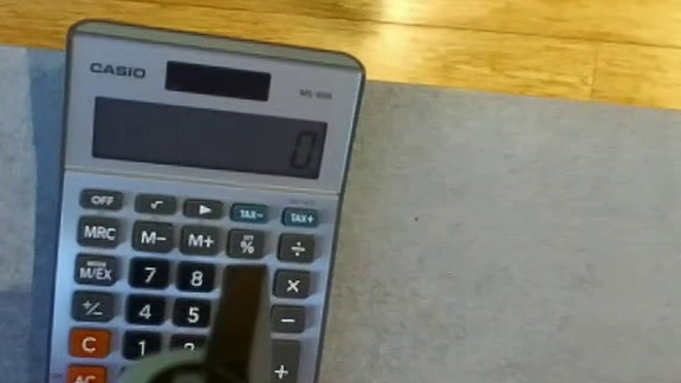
The spot at pixel 192,105 or the spot at pixel 670,286: which one is nearer the camera?
The spot at pixel 192,105.
Is the camera closer to the spot at pixel 563,338 than to the spot at pixel 2,231? (Y/N)
N.
Looking at this photo, is the display at pixel 206,136 farther from the camera than the spot at pixel 430,305? (Y/N)
N.
Measure the spot at pixel 355,188 to the display at pixel 206,136, straight line.
67 mm.
How far away from the viewer does the spot at pixel 634,242 sit?
375 mm.
For the log: distance between the spot at pixel 563,338 and the spot at pixel 634,242?
52 mm.
Tell me the distance between the camera and the spot at pixel 355,188.
345 mm.
distance the spot at pixel 430,305 and the spot at pixel 670,286
110 mm.
